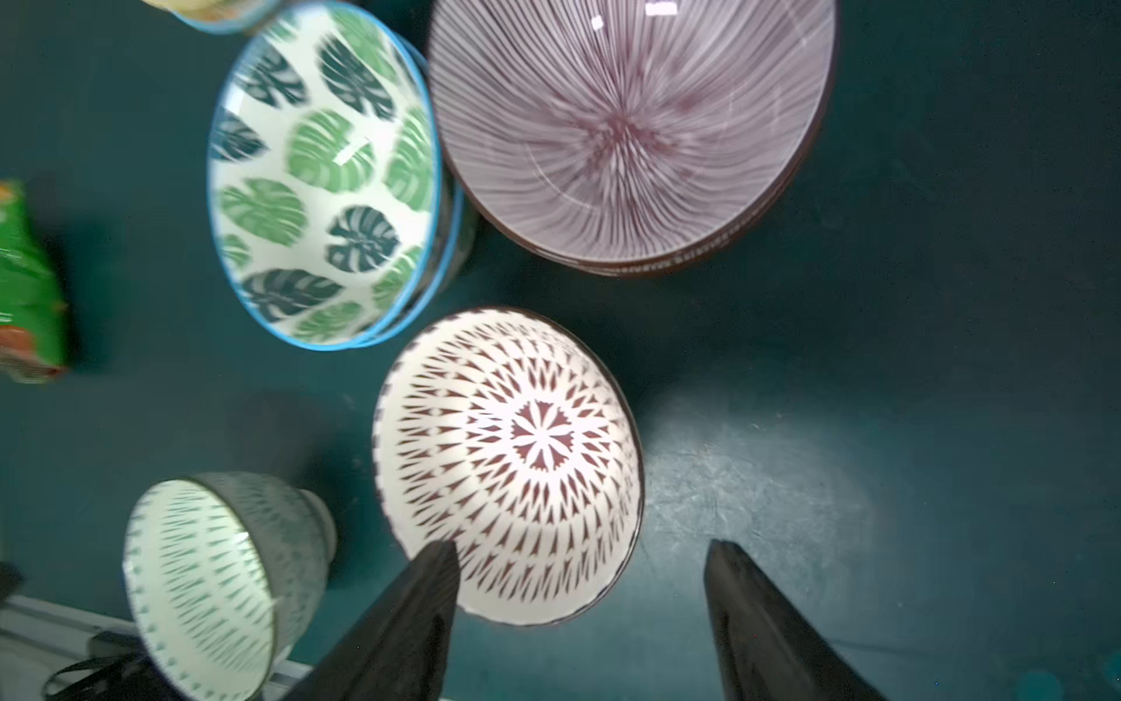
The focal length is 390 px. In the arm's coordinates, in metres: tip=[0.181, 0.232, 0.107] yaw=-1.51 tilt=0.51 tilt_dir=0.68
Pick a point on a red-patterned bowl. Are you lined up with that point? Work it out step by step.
Red-patterned bowl: at (628, 120)
Going straight down, the gripper lands at: (620, 469)
Offset right in the image ≈ 0.001 m
Offset up in the image ≈ 0.129 m
Image right, in the arm's axes = (cos(yaw), sin(yaw)) = (cos(-1.51), sin(-1.51)) = (0.061, -0.998)
Image up, in the arm's axes = (-sin(yaw), cos(yaw)) = (0.998, 0.061)
Move = offset right · image right + offset up · image up = 0.001 · (0.061, -0.998) + 0.129 · (0.998, 0.061) = (0.129, 0.007) m
Target = tip + move = (0.181, 0.232) + (0.129, 0.007) = (0.310, 0.239) m
Length of the move = √(0.129² + 0.007²) = 0.129 m
Lined up (within 0.02 m)? 0.129 ≥ 0.02, so no
